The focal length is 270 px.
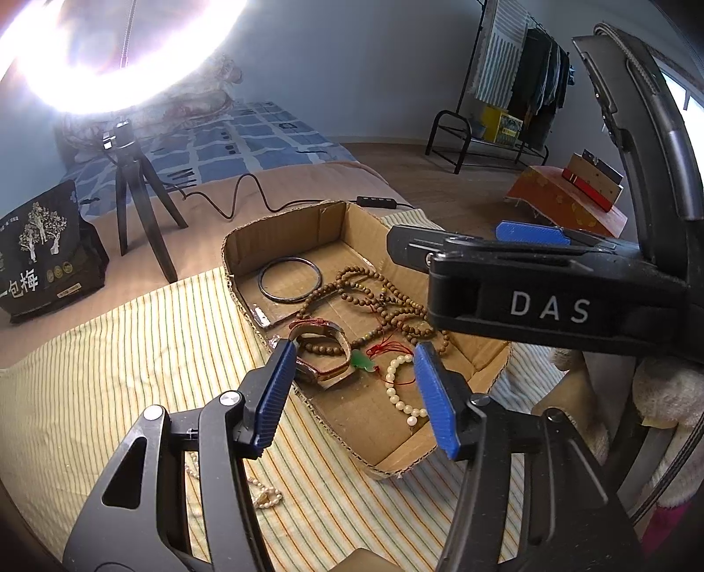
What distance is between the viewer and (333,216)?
334 millimetres

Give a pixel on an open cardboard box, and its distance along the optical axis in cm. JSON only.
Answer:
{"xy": [281, 225], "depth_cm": 29.5}

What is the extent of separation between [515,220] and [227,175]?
1.424 meters

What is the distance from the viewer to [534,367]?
268 millimetres

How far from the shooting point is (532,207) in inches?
50.67

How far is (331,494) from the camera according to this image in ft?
0.521

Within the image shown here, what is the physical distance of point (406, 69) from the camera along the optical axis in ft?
4.778

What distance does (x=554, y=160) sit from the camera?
209.1 cm

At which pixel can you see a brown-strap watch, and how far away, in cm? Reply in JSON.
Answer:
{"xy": [320, 356], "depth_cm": 24.4}

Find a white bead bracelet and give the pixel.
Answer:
(397, 392)

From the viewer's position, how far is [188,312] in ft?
0.824

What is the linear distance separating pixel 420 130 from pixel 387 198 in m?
1.808

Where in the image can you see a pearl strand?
(264, 495)

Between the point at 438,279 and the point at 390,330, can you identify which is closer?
the point at 438,279

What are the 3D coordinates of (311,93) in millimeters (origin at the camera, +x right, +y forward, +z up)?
(-251, 1356, 1120)

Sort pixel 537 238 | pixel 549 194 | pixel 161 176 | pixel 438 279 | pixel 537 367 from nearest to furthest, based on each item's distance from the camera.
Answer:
pixel 438 279
pixel 537 238
pixel 537 367
pixel 161 176
pixel 549 194

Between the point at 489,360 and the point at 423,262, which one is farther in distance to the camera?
the point at 489,360

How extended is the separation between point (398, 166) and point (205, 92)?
1161 mm

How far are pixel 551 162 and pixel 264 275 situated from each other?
10.296 ft

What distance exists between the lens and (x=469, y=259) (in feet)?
0.192

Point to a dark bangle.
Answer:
(290,278)

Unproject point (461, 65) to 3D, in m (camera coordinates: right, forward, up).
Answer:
(0.880, 1.554, 1.716)
